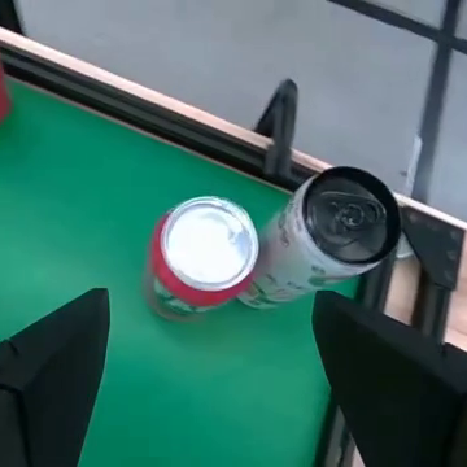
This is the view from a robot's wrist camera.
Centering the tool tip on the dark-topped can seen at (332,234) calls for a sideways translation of 7.0 cm to the right.
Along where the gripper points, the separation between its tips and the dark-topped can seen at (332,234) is 10.8 cm.
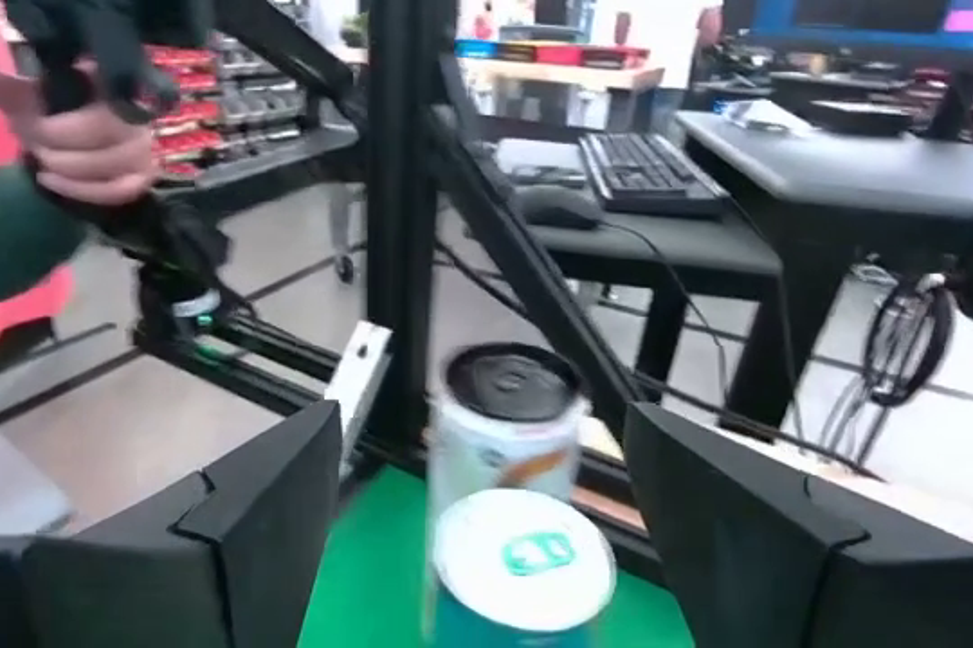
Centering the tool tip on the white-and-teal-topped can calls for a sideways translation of 1.5 cm to the right.
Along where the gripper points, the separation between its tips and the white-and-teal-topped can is 4.1 cm.
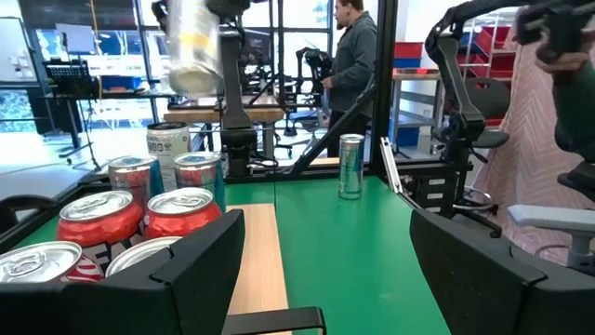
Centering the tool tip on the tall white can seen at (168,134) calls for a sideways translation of 19.1 cm to the left.
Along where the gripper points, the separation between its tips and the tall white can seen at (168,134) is 30.3 cm.
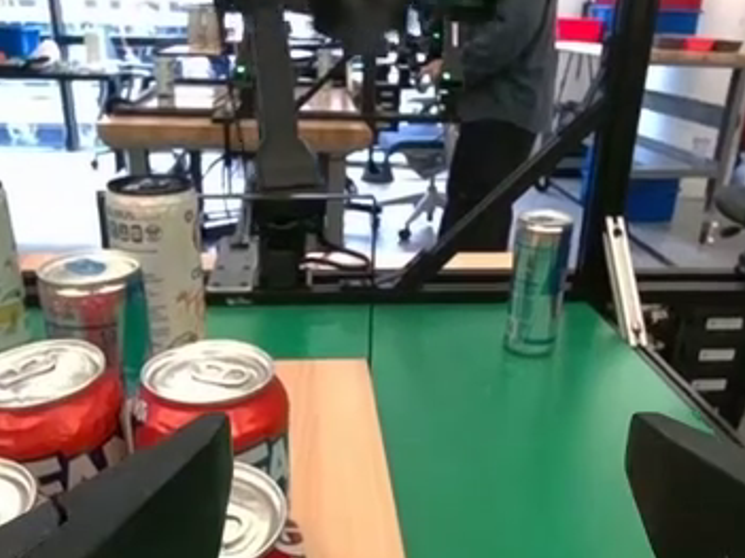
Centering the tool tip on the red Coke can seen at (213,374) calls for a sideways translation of 7.5 cm to the left.
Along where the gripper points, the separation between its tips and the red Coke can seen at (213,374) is 16.7 cm.
